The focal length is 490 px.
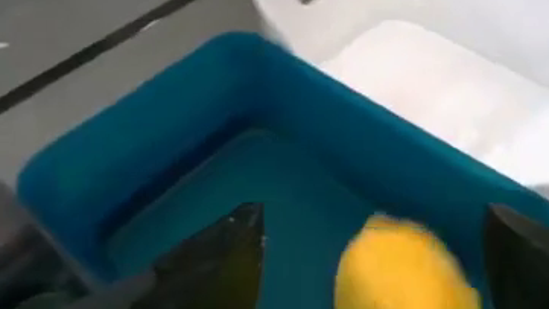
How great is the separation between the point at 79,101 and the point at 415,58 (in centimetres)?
134.6

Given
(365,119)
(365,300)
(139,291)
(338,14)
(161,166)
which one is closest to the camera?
(139,291)

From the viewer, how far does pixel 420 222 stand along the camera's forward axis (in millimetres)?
238

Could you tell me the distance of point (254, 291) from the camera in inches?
3.64

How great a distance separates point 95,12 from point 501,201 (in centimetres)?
178.7

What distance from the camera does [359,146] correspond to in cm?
24.4

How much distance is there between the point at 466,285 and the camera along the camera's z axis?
189 mm

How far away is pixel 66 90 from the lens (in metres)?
1.52

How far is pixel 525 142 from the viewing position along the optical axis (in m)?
0.27

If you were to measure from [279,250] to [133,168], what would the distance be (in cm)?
8.2

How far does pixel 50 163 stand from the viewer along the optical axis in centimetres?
21.5

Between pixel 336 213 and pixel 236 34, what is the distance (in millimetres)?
105

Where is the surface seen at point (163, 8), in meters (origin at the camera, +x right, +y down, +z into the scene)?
(-0.377, -0.504, 1.731)

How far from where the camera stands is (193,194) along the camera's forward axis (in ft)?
0.89

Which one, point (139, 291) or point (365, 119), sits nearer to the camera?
point (139, 291)

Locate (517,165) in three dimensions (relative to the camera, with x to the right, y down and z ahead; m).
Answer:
(0.134, 0.006, 0.258)

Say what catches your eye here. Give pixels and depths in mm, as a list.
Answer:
- yellow toy lemon (409, 303): 181 mm
- white rectangular plastic basket (525, 60): 287 mm
- blue rectangular plastic basket (168, 166): 267 mm
